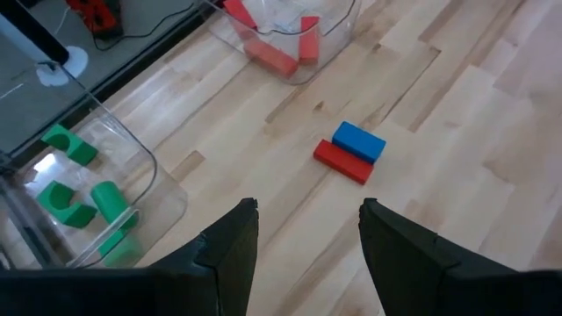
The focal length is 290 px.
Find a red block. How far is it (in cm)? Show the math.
Location: (340, 161)
Edges: (317, 147), (368, 175)
Span in the image = √((368 - 317)² + (175 - 147)²) = 58 px
Real span ≈ 7.3 cm
Depth = focal length × real span / span in the image = 290 × 7.3 / 58 = 36.5 cm
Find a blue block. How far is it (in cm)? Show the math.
Location: (356, 140)
Edges: (337, 131), (381, 153)
Span in the image = √((381 - 337)² + (153 - 131)²) = 49 px
Real span ≈ 6.0 cm
Depth = focal length × real span / span in the image = 290 × 6.0 / 49 = 35.5 cm
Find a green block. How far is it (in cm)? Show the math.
Location: (59, 137)
Edges: (48, 130), (92, 159)
Span in the image = √((92 - 48)² + (159 - 130)²) = 53 px
Real span ≈ 7.1 cm
Depth = focal length × real span / span in the image = 290 × 7.1 / 53 = 38.8 cm
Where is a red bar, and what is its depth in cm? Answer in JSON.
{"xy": [272, 58], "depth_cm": 42.9}
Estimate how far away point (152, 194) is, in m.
0.29
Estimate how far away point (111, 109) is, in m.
0.45
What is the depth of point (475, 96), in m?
0.40
